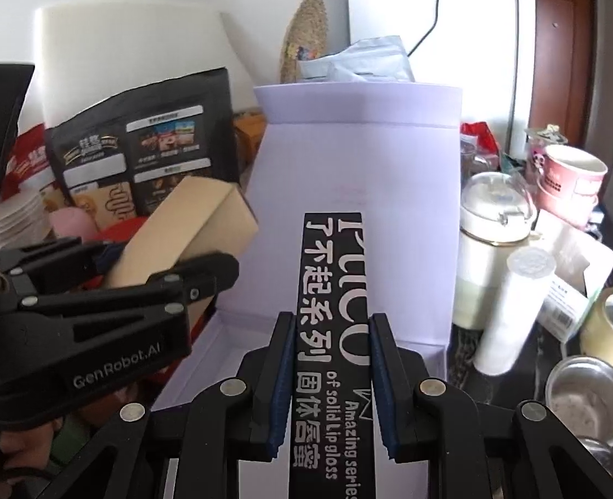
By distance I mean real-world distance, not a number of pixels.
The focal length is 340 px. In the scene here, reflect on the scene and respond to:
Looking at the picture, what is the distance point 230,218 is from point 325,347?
94 mm

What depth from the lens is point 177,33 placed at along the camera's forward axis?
0.430m

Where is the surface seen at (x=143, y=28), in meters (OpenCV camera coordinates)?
(-0.250, -0.319, 0.378)

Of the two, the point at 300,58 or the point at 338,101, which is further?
the point at 300,58

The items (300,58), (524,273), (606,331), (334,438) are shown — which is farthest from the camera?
(300,58)

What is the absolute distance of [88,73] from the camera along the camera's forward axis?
1.079 ft

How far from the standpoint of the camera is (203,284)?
0.147 metres

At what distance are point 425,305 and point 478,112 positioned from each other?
2.305 ft

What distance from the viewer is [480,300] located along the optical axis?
0.980 ft

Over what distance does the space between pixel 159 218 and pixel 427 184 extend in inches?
9.45

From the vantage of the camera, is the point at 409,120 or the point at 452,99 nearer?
the point at 452,99

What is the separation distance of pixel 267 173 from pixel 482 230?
0.228 meters

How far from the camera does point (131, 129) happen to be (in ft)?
0.981

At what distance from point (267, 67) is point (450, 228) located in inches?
22.82

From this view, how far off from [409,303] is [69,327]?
252 millimetres

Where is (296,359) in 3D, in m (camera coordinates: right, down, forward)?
(-0.004, 0.035, 0.105)

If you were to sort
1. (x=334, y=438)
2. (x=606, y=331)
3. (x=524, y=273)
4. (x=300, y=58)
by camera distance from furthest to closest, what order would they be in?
(x=300, y=58)
(x=606, y=331)
(x=524, y=273)
(x=334, y=438)

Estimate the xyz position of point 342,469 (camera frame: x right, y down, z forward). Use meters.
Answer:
(0.009, 0.062, 0.080)

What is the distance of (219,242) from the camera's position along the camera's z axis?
170 millimetres

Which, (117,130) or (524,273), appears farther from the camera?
(117,130)

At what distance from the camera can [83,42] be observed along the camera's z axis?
30.9cm

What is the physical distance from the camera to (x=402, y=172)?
12.42 inches

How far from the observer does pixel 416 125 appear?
32.7 centimetres
